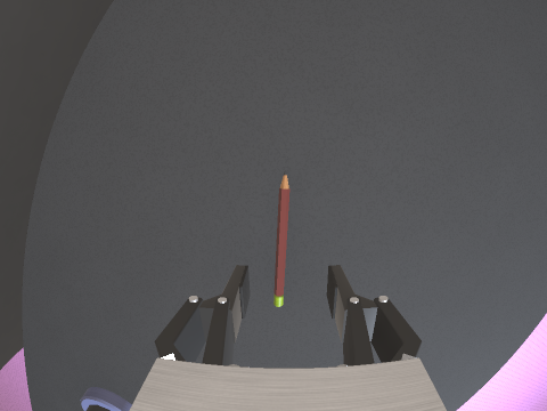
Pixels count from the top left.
[request] is point (174, 25) nearer to camera compared to point (70, 186)
Answer yes or no.
[reply] Yes
[request] Please tell me the depth of the pencil at (282, 241) as seen from the camera. A rough figure will do.
[reply] The pencil at (282, 241) sits about 19 cm away.
[request] Is point (445, 391) nearer the camera than point (173, 34) is? Answer yes or no.
[reply] No
[request] So how far away from us is point (343, 69) in this picture? A rough figure will do.
[reply] I'd estimate 17 cm.
[request] how far away is point (360, 117) from the camera in this shot
A rough figure will do.
[reply] The depth is 17 cm.
[request] How far is the pencil at (282, 241) located from point (343, 69)? A rough figure will do.
[reply] 12 cm
[request] Would you say point (482, 145) lies more than 28 cm from where the camera is? Answer yes or no.
[reply] No
